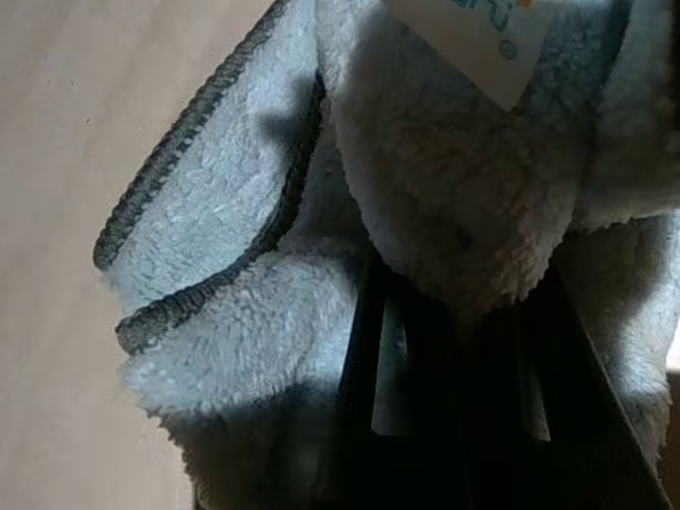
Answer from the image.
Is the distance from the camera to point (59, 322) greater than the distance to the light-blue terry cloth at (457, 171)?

Yes

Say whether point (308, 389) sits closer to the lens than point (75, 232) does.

Yes

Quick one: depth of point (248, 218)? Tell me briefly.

The image puts point (248, 218) at a depth of 11.9 cm.

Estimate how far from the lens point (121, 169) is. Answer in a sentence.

From the viewpoint of this photo, point (121, 169) is 15.7 cm away.

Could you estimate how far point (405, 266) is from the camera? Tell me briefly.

The camera sees point (405, 266) at a depth of 10.0 cm.

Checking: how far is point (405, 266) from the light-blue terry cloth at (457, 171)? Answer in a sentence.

In the real scene, point (405, 266) and the light-blue terry cloth at (457, 171) are separated by 1.5 cm, point to point.

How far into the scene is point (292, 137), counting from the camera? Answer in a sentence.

From the viewpoint of this photo, point (292, 137) is 11.8 cm away.

